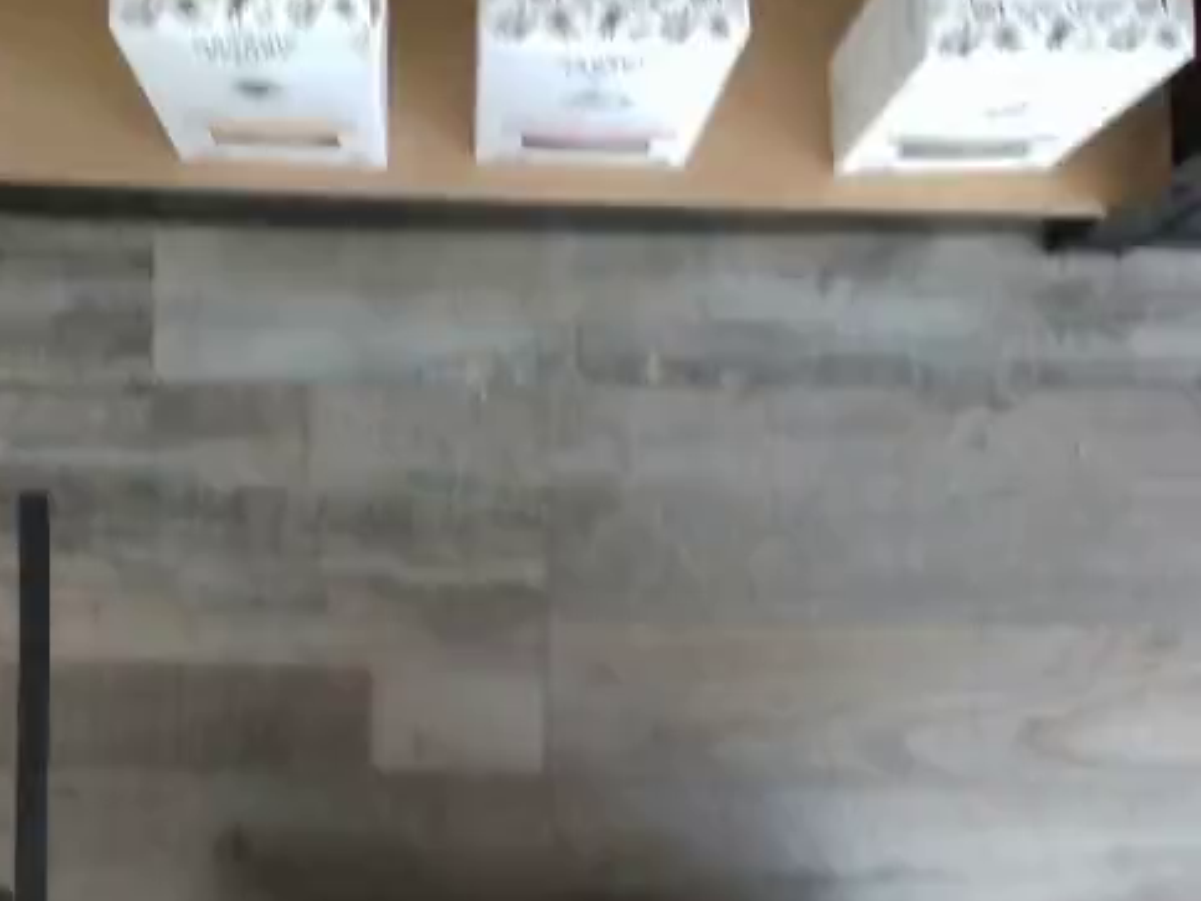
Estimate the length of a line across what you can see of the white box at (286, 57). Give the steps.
Physical span ~ 12.2 cm
Opposite edges: (127, 57), (385, 57)
Apparent span = 385 - 127 = 258 px
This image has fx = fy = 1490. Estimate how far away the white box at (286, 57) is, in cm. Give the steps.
Distance from the camera = focal length * physical span / apparent span = 1490 * 12.2 / 258 = 70.5 cm
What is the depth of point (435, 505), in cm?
92.0
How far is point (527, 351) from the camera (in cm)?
92.6
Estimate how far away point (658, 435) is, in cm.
92.1
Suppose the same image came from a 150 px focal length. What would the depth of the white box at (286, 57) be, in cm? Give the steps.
Distance from the camera = focal length * physical span / apparent span = 150 * 12.2 / 258 = 7.1 cm
